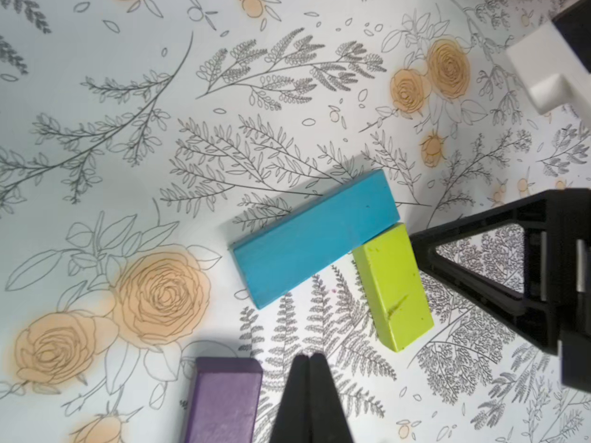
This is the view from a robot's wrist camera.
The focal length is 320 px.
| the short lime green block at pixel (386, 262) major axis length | 6 cm. |
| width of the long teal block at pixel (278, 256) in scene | 3 cm. |
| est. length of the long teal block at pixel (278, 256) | 9 cm. |
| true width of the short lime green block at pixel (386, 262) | 3 cm. |
